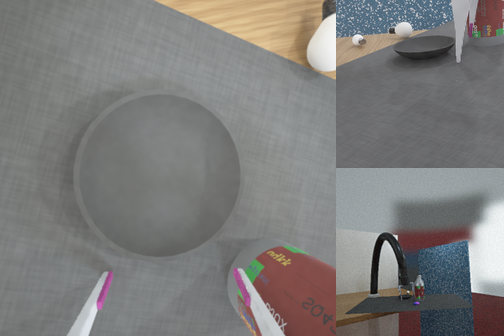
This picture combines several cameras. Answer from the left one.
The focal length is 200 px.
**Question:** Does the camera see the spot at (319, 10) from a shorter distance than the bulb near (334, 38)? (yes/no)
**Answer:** No

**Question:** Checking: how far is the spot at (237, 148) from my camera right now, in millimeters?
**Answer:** 126 mm

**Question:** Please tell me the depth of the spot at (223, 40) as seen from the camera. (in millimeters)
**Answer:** 142 mm

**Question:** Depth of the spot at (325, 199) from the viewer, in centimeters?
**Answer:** 16.2 cm

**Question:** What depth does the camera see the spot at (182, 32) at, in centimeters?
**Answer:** 13.7 cm

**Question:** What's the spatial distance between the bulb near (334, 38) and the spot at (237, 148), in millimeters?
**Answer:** 94 mm

